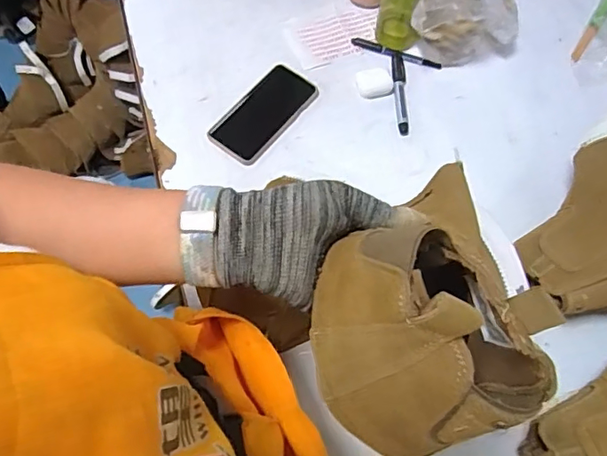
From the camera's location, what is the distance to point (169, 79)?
0.81 meters

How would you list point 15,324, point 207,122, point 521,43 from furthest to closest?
point 521,43 → point 207,122 → point 15,324

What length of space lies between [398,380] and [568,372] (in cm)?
46.5

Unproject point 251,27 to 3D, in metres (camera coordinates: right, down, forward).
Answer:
(-0.082, -0.321, 0.853)

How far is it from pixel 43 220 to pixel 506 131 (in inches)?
25.43

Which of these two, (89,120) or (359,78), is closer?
(359,78)

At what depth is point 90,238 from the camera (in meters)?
0.35

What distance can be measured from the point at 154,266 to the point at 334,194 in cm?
12.6

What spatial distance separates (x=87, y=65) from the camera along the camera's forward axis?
1.62m

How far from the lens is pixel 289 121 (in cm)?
76.7

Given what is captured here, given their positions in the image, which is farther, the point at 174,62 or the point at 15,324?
the point at 174,62

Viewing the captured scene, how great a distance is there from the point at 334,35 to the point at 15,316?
0.72 metres

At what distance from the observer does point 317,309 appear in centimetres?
34.2

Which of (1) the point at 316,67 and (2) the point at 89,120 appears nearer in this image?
(1) the point at 316,67

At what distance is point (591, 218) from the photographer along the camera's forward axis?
61.1 cm

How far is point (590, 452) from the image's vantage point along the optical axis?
0.49 m

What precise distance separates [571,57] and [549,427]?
604 mm

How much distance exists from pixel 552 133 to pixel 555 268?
0.26 metres

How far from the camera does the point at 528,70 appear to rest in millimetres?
825

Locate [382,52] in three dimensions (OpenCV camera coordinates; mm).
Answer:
(124, -276, 831)

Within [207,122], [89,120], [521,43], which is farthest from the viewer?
[89,120]

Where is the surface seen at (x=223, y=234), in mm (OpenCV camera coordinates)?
(-51, 4, 342)

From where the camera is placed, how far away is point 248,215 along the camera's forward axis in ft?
1.12
